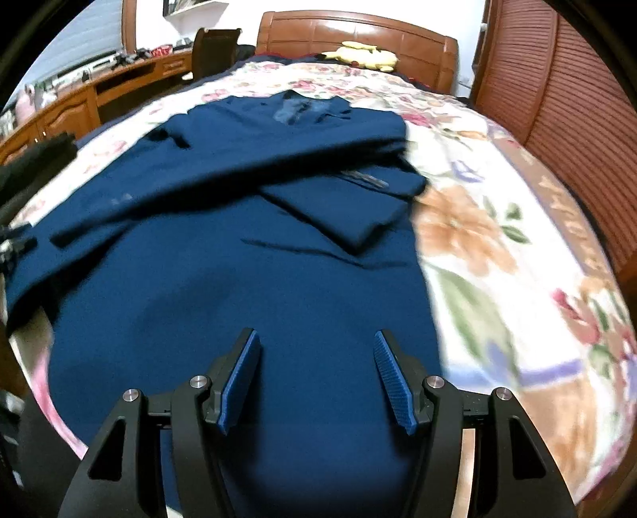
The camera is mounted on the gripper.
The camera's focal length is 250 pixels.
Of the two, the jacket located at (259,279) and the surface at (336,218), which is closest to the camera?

the jacket located at (259,279)

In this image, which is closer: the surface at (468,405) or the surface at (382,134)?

the surface at (468,405)

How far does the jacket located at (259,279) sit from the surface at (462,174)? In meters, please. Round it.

0.35 m

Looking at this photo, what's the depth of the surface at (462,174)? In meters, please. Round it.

0.32 m

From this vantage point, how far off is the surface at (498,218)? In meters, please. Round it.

0.25 m

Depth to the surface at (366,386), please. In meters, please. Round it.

0.11 m

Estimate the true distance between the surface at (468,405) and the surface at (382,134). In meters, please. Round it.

0.30 m

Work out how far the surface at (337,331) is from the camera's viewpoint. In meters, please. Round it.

0.13 m

